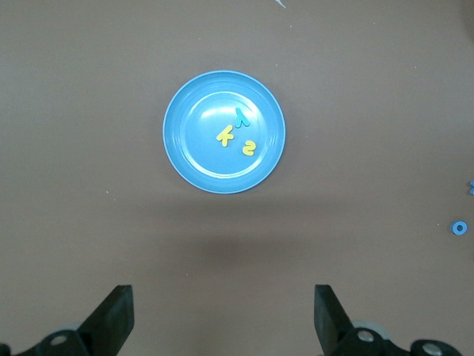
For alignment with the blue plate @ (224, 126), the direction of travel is left.
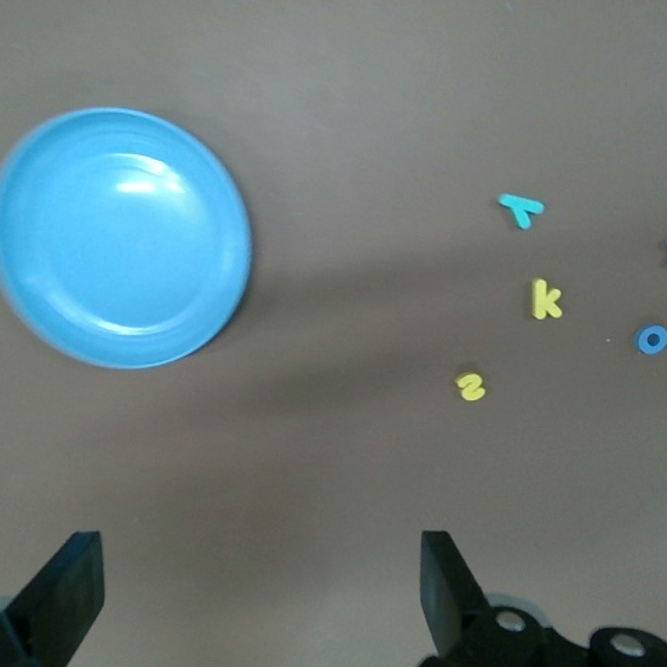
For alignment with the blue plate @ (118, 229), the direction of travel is left.
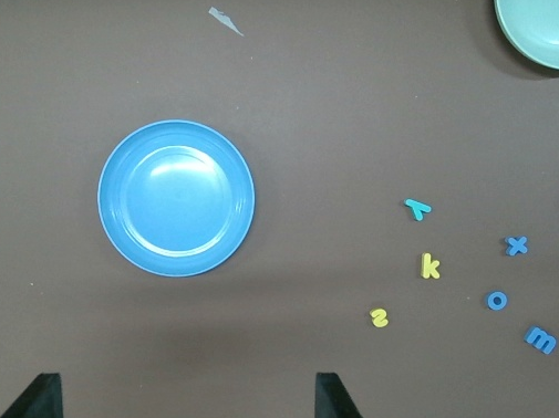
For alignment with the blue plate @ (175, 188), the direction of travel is left.
